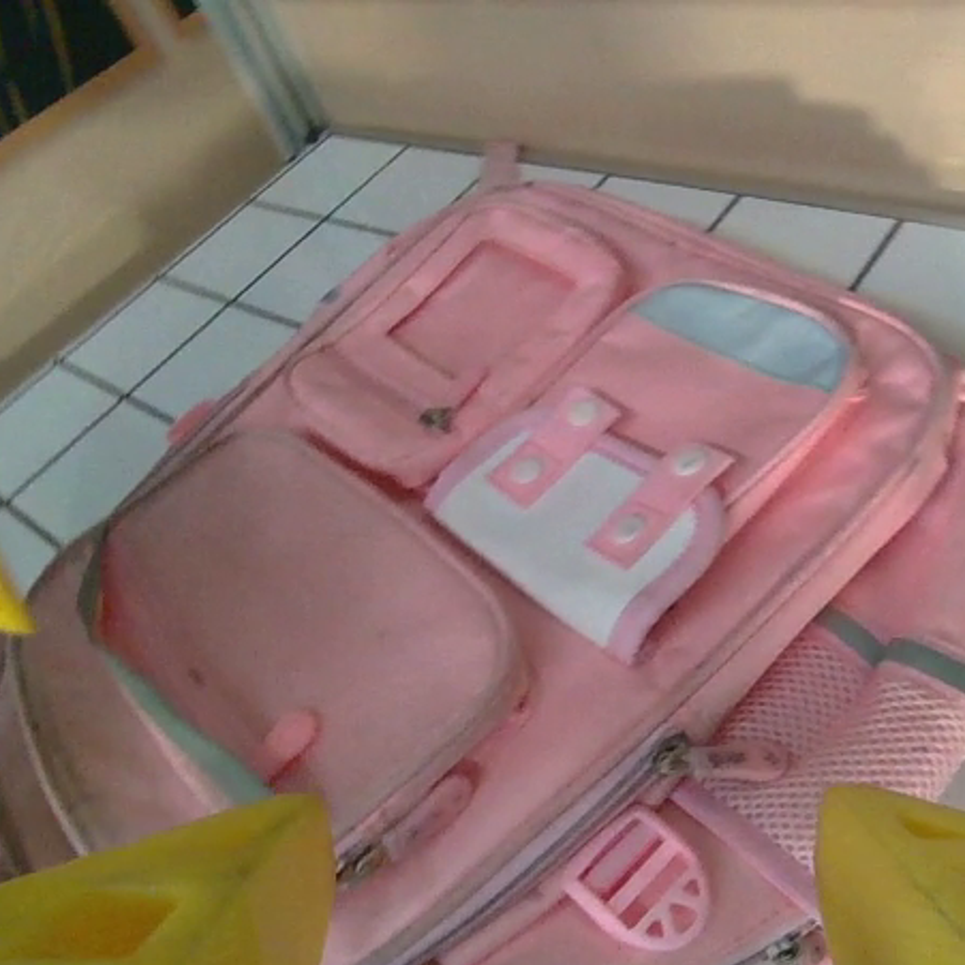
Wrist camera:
Is the pink buckle down or up from the student bag at (510, 493) as it appears in the image?
Answer: down
If the fingers spread to 2cm, is the pink buckle too wide for them? (yes/no)
Answer: yes
The camera is staying still. Which way should the pink buckle move so it's centred from side to side in the photo?
Answer: left
